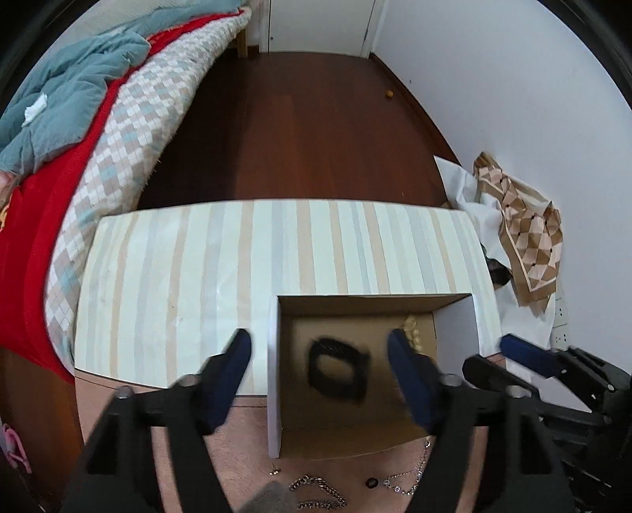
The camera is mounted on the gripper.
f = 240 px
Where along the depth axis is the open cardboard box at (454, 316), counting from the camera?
8.3 inches
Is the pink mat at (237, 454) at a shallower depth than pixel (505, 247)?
yes
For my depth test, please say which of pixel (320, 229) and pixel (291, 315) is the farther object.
pixel (320, 229)
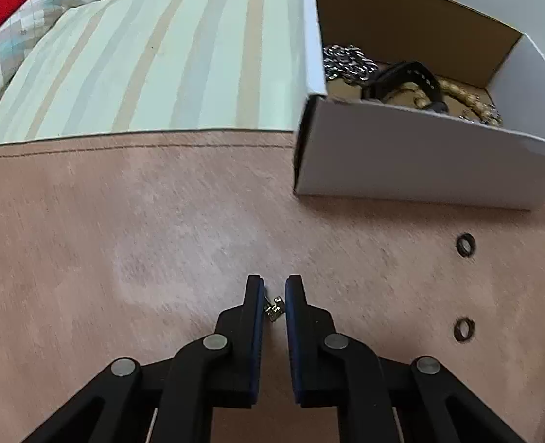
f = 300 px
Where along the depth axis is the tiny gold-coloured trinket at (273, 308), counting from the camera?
5.1 inches
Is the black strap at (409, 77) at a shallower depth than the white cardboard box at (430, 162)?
no
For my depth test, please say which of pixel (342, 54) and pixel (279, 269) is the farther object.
pixel (342, 54)
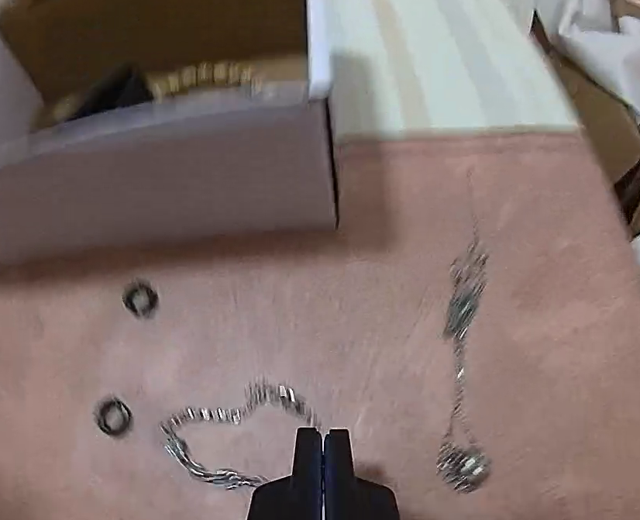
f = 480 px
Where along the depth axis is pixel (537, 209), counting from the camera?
7.2 inches
